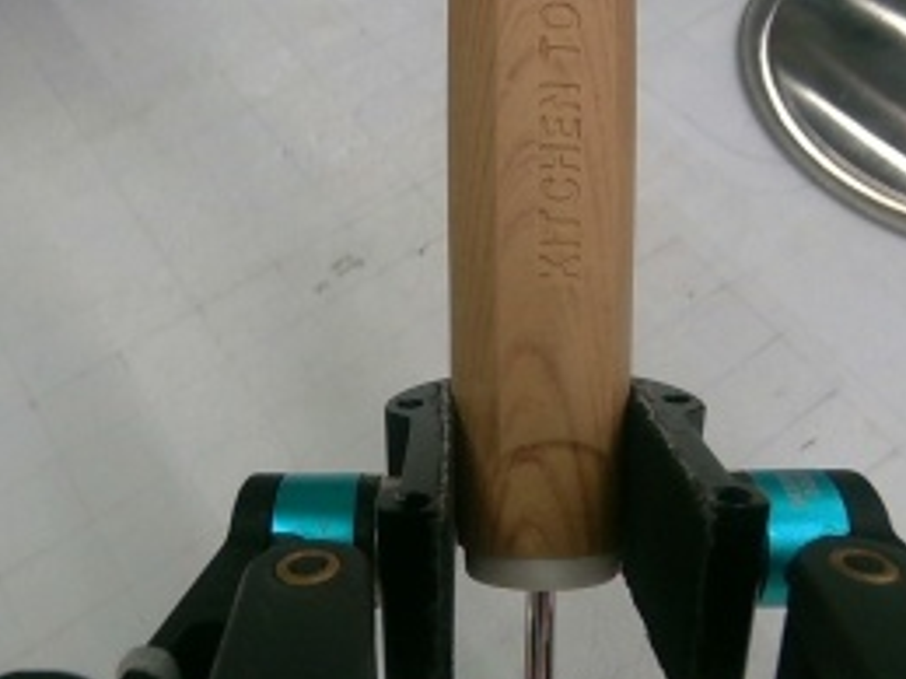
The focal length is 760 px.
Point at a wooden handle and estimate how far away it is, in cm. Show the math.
Location: (543, 78)
Endpoints: (452, 293), (627, 293)
Apparent size = 627 − 452 = 175 px
Real size ≈ 2.2 cm
Distance from the camera = focal length × real size / apparent size = 760 × 2.2 / 175 = 9.6 cm
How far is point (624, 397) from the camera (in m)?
0.099
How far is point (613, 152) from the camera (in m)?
0.094
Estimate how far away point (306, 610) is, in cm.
6.2
